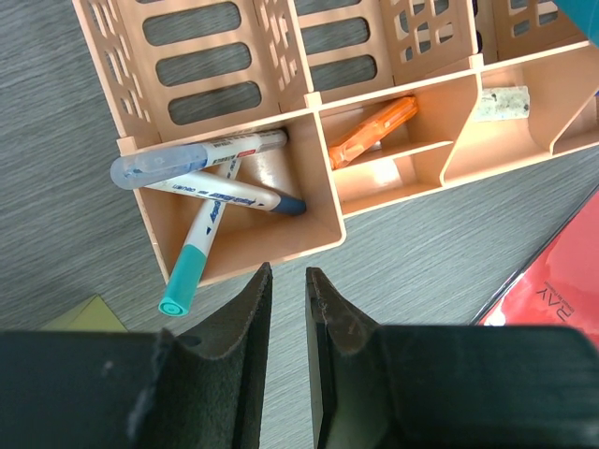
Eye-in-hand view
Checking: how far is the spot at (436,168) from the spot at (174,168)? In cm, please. 15.7cm.
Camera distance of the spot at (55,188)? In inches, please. 8.8in.
